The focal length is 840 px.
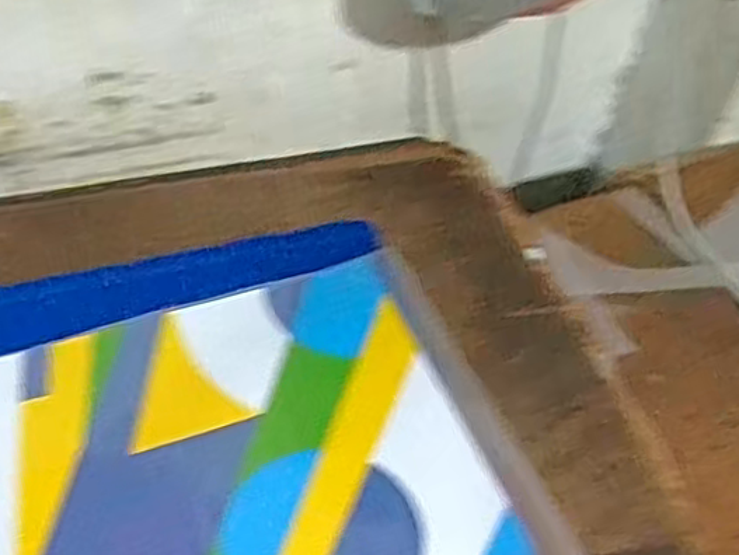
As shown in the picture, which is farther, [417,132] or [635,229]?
[417,132]

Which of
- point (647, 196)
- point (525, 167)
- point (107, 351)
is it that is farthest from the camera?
point (525, 167)

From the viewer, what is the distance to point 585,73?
1.12 meters

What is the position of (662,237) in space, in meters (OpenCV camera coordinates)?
(0.309, -0.037, 0.911)

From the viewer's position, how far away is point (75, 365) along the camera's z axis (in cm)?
75.0

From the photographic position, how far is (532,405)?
0.79 m

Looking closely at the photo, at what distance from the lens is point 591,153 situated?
122.6 cm

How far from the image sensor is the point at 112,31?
2.849 feet

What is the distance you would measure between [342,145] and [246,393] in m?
0.44

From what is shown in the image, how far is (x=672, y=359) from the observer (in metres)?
0.81

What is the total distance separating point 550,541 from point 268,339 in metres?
0.31

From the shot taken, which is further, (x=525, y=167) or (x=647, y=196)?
(x=525, y=167)

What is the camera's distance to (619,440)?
0.75 meters

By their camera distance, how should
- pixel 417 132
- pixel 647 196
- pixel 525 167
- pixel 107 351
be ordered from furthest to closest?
pixel 525 167 → pixel 417 132 → pixel 647 196 → pixel 107 351

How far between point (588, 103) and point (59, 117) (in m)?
0.67

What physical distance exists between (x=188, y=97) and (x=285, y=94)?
108 millimetres

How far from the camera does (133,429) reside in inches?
27.81

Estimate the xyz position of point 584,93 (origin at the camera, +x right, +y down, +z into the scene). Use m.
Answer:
(0.277, -0.230, 1.147)

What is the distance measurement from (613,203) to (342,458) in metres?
0.44

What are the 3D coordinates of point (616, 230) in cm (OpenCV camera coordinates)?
(27.0, -4.6, 94.6)

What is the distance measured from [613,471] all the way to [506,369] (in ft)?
0.45

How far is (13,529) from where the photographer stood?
0.64 meters

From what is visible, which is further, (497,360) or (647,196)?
(647,196)
